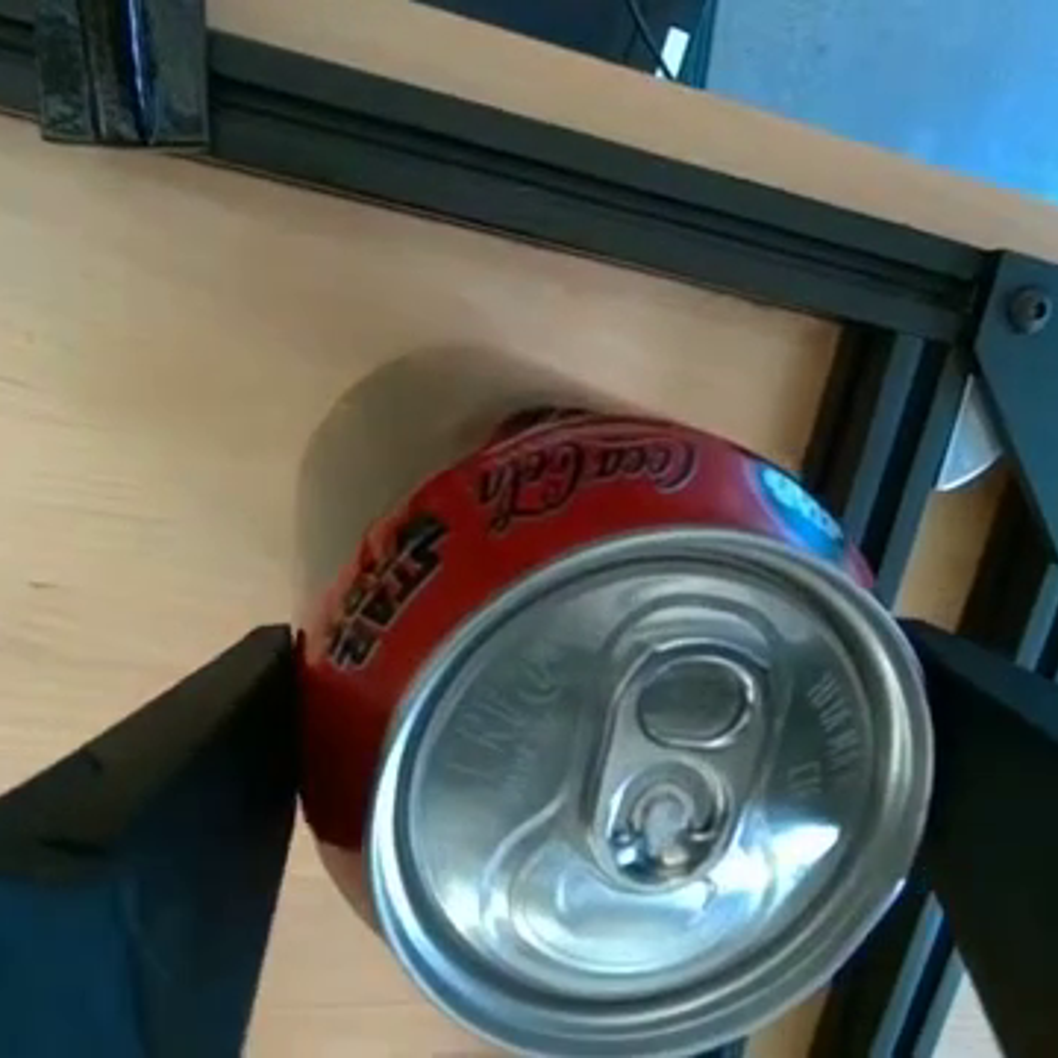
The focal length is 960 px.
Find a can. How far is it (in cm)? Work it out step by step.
Location: (615, 745)
Edges: (304, 714), (924, 714)
Size in the image = 924 − 304 = 620 px
Physical size ≈ 5.8 cm
Depth = focal length × physical size / size in the image = 960 × 5.8 / 620 = 9.0 cm
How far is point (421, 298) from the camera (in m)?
0.187
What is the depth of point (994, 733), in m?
0.085
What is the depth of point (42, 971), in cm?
5.3
